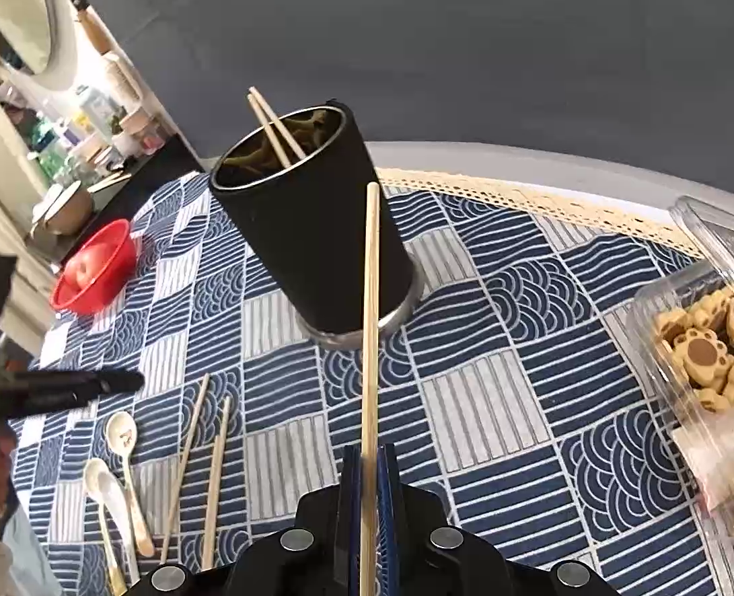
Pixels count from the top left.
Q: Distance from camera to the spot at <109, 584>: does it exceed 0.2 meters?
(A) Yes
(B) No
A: A
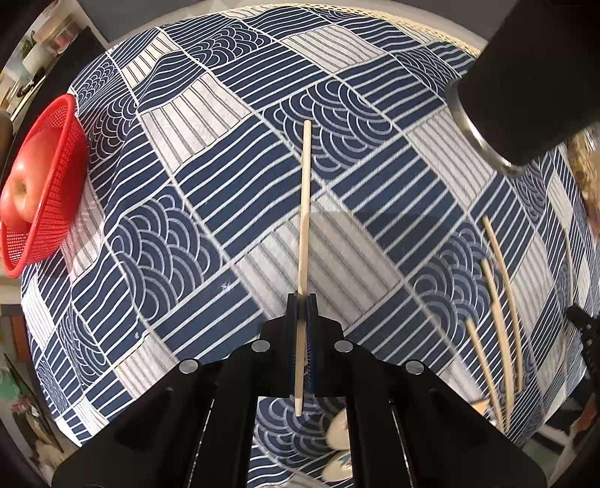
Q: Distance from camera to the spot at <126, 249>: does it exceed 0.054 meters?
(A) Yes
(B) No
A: A
